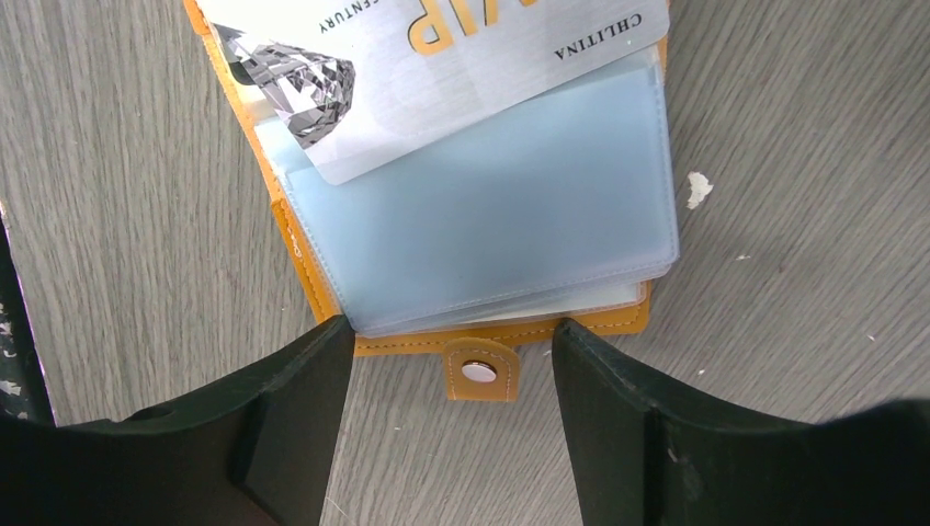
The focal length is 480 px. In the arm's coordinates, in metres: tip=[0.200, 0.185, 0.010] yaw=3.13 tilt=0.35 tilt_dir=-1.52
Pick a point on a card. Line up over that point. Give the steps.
Card: pixel (378, 73)
Going straight down, the gripper lands at: (449, 326)
Offset right in the picture ≈ -0.014 m
Offset up in the picture ≈ 0.076 m
Picture right, in the arm's axes = (cos(yaw), sin(yaw)) = (cos(3.13), sin(3.13)) = (-1.000, 0.012)
Picture up, in the arm's axes = (-sin(yaw), cos(yaw)) = (-0.012, -1.000)
Move = offset right × picture right + offset up × picture up = -0.014 × (-1.000, 0.012) + 0.076 × (-0.012, -1.000) = (0.013, -0.076) m
Target = tip + move = (0.200, 0.185) + (0.013, -0.076) = (0.213, 0.109) m
Length of the move = √(0.013² + (-0.076)²) = 0.077 m
Lined up to begin with (within 0.02 m)? 0.077 ≥ 0.02, so no
